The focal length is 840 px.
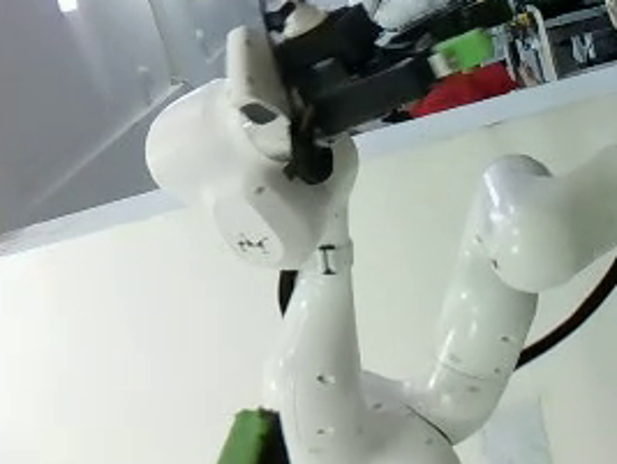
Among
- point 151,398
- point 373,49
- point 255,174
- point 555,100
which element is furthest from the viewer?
point 151,398

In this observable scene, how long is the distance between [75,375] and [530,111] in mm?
1351

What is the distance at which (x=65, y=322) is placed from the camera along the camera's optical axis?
2.107m

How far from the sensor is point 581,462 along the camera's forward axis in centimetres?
204.0

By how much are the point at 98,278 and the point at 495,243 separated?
1.397m

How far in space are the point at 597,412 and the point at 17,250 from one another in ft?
5.045

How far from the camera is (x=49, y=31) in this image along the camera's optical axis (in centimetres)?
290.9

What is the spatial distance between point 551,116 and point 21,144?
173.7cm

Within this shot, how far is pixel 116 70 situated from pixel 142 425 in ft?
5.714

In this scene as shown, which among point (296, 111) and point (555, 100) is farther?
point (555, 100)

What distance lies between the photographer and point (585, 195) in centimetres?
84.9

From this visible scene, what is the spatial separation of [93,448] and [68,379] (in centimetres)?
22.4

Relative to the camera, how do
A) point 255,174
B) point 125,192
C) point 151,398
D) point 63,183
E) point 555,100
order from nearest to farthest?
point 255,174 → point 555,100 → point 151,398 → point 63,183 → point 125,192

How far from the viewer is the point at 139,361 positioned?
6.906 ft

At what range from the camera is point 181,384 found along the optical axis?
2106 millimetres

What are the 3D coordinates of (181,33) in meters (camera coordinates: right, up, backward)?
(-0.660, 0.987, -4.106)

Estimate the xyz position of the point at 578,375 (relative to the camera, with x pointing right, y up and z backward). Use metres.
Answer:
(0.648, -0.359, -1.938)

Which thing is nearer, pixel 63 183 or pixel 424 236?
pixel 424 236

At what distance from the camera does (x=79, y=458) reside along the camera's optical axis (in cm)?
227.1

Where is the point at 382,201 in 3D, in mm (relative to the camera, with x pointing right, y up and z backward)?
(160, 65, -1803)

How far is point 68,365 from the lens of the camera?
2.155m

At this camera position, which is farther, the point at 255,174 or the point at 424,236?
the point at 424,236

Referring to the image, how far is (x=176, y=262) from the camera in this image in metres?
1.985
